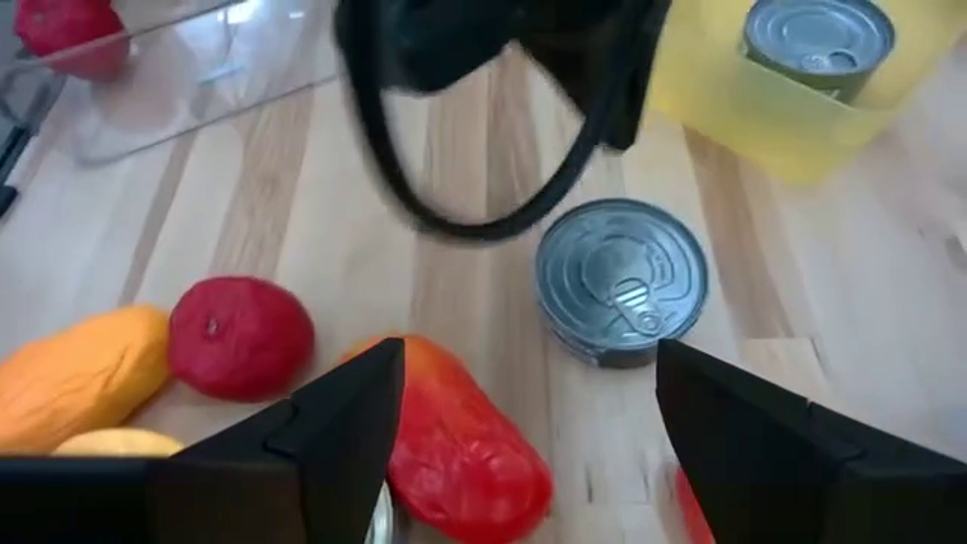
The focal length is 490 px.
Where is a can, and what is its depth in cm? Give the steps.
Location: (620, 266)
Opposite edges: (559, 219), (676, 336)
Size in the image = sqrt((676 - 559)**2 + (336 - 219)**2) = 165 px
Actual size ~ 8.3 cm
Depth = focal length * actual size / size in the image = 490 * 8.3 / 165 = 24.6 cm
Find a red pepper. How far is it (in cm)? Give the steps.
Location: (472, 484)
Opposite edges: (397, 495), (496, 410)
Size in the image = sqrt((496 - 397)**2 + (495 - 410)**2) = 130 px
Actual size ~ 5.2 cm
Depth = focal length * actual size / size in the image = 490 * 5.2 / 130 = 19.6 cm
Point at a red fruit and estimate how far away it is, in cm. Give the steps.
Location: (244, 337)
Opposite edges: (241, 277), (241, 401)
Size in the image = 401 - 277 = 124 px
Actual size ~ 5.9 cm
Depth = focal length * actual size / size in the image = 490 * 5.9 / 124 = 23.3 cm
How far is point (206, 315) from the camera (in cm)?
23.3
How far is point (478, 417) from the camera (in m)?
0.202
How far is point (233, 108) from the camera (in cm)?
37.9
